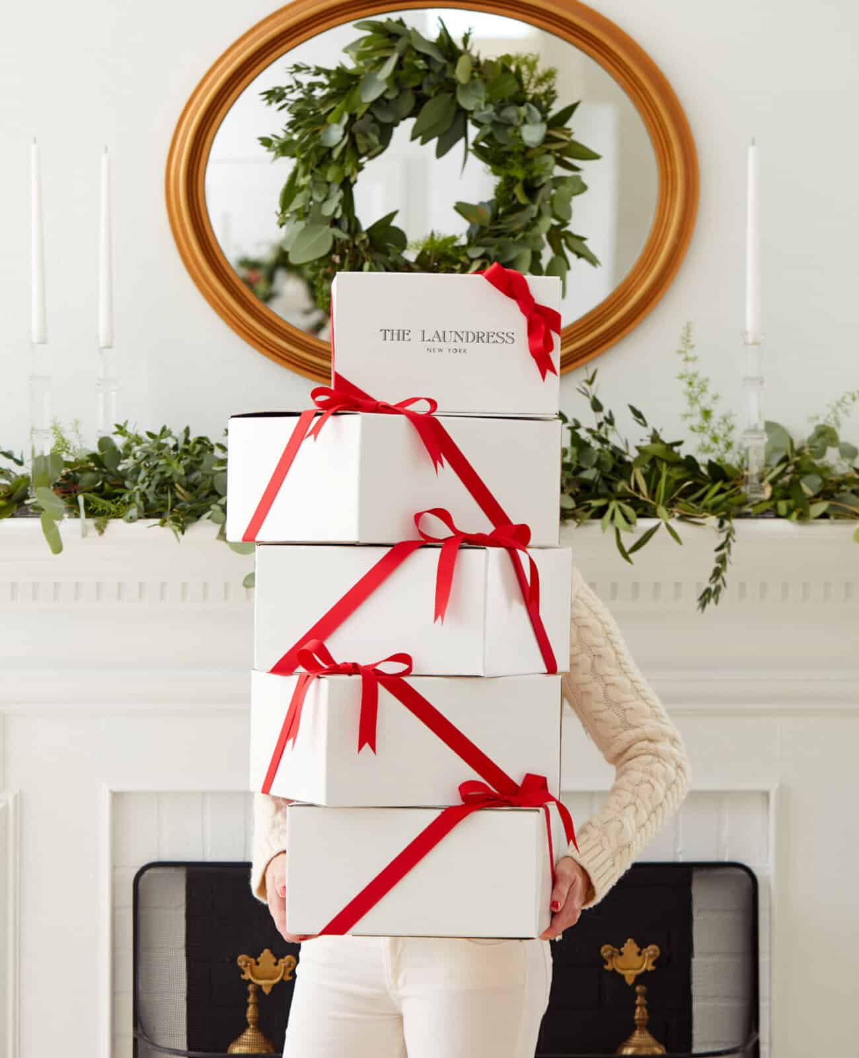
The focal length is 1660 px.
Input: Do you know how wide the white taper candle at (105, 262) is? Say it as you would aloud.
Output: two centimetres
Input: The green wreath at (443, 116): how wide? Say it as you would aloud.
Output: fifty centimetres
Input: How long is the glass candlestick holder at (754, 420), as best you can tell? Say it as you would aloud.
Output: twenty-five centimetres
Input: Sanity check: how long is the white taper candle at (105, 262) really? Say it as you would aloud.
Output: thirty centimetres
